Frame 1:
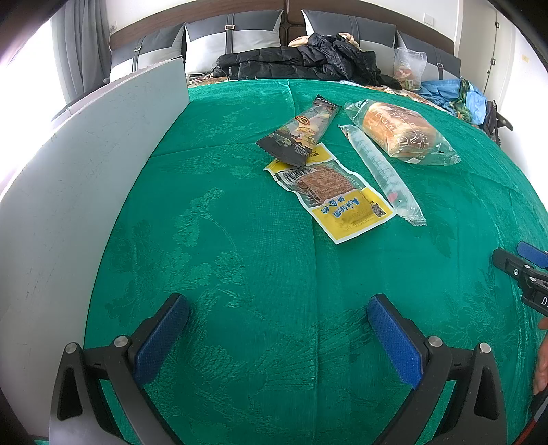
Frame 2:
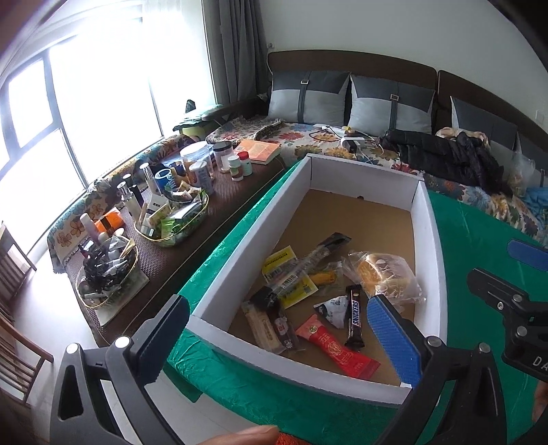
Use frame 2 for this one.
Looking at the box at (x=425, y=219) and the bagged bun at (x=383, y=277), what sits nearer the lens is the bagged bun.
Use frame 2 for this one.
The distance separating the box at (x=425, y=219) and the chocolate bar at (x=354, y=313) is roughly 249 millimeters.
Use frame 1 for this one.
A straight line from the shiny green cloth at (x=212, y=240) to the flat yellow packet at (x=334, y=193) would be 94 millimeters long.
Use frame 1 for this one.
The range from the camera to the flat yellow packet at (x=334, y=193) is 152 millimeters.
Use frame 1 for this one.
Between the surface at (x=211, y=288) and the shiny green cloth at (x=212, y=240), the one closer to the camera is the surface at (x=211, y=288).
